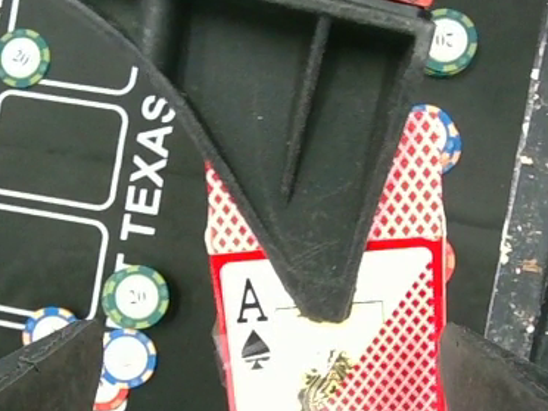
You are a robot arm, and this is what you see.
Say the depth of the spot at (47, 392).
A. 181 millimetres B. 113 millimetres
B.
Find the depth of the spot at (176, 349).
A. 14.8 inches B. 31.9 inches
A.
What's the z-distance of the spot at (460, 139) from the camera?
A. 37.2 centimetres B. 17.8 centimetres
A.
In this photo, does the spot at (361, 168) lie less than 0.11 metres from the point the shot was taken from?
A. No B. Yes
A.
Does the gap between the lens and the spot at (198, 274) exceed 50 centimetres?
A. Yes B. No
B.
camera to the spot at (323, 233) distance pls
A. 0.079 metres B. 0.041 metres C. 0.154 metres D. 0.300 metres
C.
